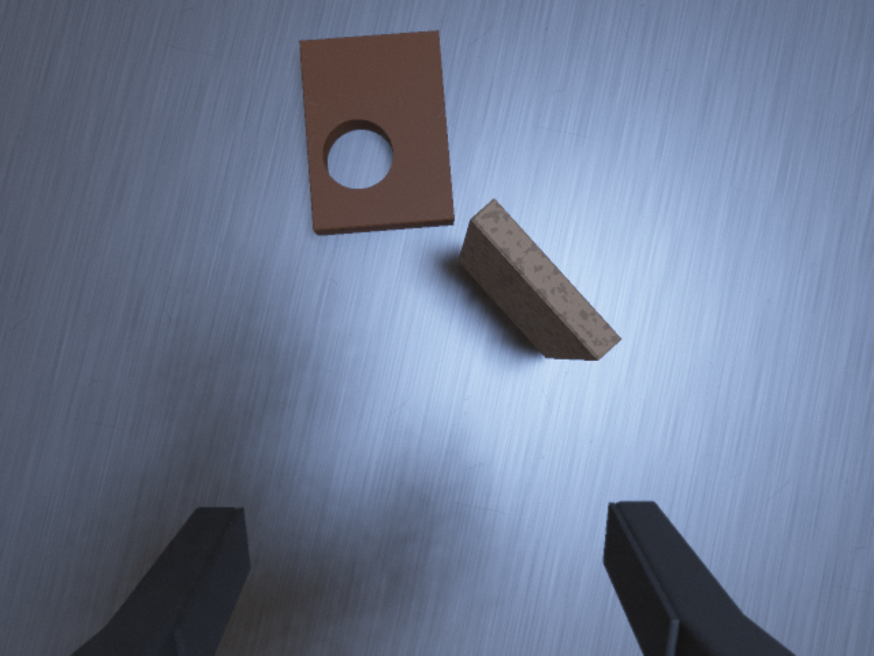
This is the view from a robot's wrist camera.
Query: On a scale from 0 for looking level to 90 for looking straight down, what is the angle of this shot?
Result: roughly 87 deg
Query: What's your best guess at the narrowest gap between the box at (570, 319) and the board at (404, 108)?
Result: roughly 0.012 meters
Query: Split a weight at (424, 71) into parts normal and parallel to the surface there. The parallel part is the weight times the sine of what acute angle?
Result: roughly 0 deg
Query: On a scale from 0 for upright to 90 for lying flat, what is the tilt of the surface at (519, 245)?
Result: roughly 90 deg
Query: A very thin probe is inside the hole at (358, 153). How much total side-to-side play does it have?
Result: roughly 0.028 meters
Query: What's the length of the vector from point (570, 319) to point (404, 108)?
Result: roughly 0.121 meters
